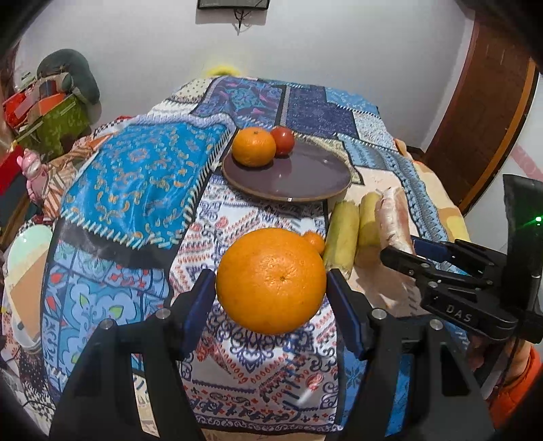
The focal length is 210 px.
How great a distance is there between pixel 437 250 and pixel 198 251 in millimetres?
243

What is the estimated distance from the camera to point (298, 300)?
0.310ft

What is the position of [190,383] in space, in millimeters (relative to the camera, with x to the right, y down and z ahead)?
(-64, 130, 116)

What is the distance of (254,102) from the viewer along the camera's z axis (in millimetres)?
466

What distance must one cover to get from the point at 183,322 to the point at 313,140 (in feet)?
1.46

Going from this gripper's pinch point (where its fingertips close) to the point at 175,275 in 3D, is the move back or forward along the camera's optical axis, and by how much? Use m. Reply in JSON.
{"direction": "forward", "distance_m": 0.031}

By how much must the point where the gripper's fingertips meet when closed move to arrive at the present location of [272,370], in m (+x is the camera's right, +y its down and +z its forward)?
(0.001, 0.091, 0.009)

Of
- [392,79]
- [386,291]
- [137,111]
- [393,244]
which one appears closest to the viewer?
[393,244]

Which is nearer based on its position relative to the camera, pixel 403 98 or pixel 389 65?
pixel 389 65

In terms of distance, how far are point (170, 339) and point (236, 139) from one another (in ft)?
0.93

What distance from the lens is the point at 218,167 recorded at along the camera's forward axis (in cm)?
30.2

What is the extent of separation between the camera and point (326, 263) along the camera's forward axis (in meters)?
0.20

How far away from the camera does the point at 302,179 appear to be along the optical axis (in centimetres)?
31.1

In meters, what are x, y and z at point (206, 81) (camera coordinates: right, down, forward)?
(-0.180, -0.375, 0.460)

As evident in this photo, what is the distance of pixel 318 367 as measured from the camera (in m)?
0.14

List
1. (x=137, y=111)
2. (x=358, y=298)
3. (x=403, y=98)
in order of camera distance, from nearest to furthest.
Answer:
(x=358, y=298) → (x=137, y=111) → (x=403, y=98)

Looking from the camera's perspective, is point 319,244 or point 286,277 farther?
point 319,244

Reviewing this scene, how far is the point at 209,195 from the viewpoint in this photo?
0.869 ft

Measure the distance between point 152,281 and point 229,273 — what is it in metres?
0.12

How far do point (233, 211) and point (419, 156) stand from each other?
96.42 inches

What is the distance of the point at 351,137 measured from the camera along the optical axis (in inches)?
18.64

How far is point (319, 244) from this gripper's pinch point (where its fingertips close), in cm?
9.5

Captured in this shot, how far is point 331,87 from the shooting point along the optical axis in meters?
1.25

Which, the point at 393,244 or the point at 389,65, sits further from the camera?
the point at 389,65

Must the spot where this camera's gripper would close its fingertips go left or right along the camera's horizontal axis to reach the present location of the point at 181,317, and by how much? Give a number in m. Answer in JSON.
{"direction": "left", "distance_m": 0.035}

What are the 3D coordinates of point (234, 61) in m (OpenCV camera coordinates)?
(-0.231, -0.975, 1.006)

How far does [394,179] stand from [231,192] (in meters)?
0.30
